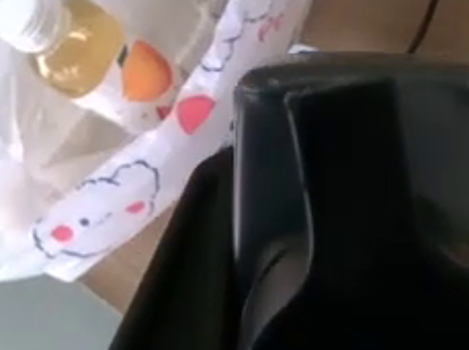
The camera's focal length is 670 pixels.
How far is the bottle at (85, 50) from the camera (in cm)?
42.2
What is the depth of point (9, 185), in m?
0.49
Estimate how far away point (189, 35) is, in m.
0.55
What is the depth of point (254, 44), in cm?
41.8
